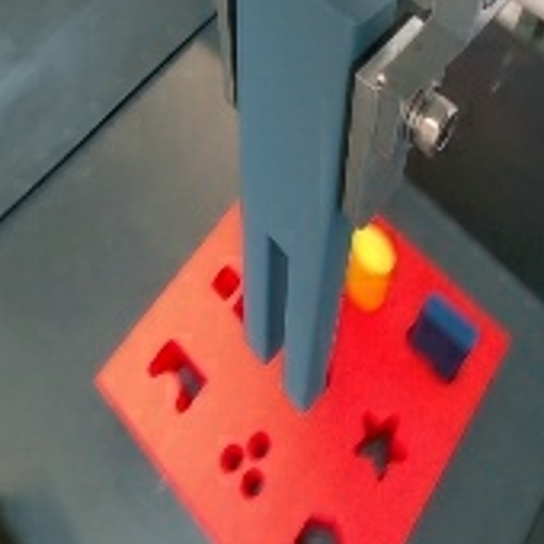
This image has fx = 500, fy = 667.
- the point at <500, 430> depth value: 41.2 cm
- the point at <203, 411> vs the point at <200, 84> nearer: The point at <203, 411>
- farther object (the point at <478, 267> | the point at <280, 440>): The point at <478, 267>
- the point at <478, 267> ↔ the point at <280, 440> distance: 22.8 cm
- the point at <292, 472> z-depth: 36.4 cm
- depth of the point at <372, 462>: 37.7 cm
